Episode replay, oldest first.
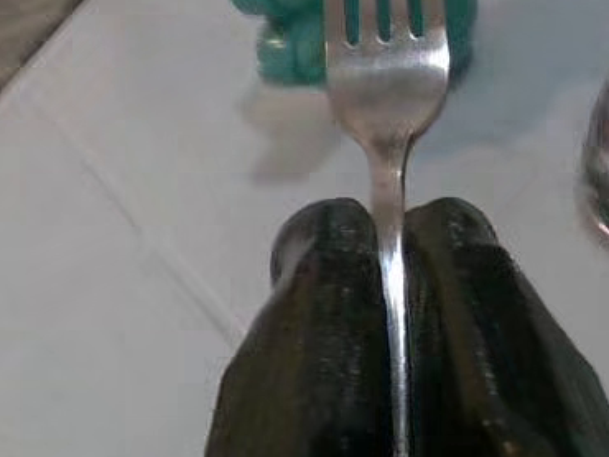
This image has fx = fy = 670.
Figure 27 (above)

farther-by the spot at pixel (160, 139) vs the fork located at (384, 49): 18 cm
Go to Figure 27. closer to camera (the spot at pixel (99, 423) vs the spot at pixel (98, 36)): the spot at pixel (99, 423)
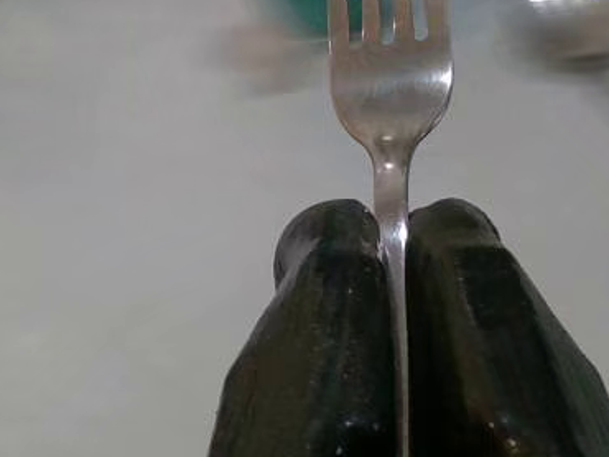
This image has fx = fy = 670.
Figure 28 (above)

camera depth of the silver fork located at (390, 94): 12 cm
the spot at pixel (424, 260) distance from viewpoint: 8 cm
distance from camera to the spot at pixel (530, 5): 28 cm
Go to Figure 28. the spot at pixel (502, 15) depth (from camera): 28 cm
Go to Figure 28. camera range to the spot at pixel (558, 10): 27 cm
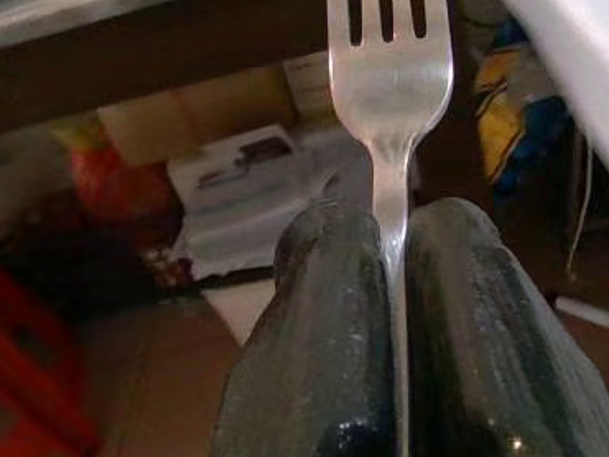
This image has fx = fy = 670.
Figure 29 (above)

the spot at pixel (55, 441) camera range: 105 cm
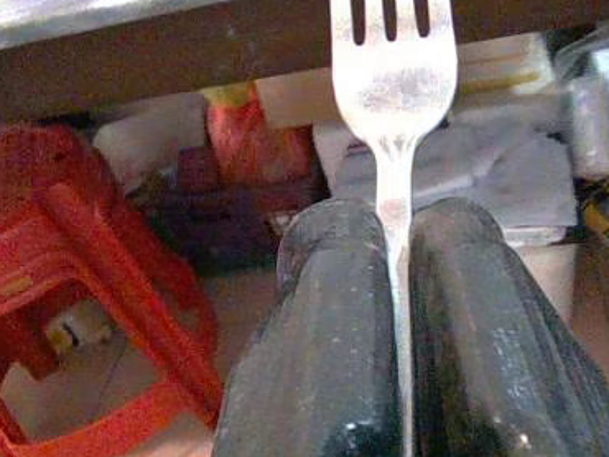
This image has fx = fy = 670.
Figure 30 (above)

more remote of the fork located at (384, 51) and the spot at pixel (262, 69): the spot at pixel (262, 69)
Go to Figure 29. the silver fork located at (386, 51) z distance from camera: 12 cm
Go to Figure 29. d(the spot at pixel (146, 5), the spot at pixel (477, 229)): 47 cm
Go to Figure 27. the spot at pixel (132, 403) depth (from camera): 19 cm
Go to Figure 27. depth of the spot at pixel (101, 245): 25 cm
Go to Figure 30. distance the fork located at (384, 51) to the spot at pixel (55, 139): 86 cm
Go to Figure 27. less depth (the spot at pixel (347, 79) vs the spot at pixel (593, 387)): the spot at pixel (593, 387)
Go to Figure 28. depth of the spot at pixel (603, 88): 22 cm
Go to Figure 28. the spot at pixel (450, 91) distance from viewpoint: 12 cm
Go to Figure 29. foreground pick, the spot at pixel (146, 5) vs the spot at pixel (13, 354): the spot at pixel (146, 5)
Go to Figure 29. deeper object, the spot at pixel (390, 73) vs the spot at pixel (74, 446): the spot at pixel (74, 446)
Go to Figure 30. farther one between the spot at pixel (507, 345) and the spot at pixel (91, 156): the spot at pixel (91, 156)
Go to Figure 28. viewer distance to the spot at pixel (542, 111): 22 cm
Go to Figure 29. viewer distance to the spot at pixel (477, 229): 8 cm
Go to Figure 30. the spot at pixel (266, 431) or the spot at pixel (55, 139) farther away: the spot at pixel (55, 139)
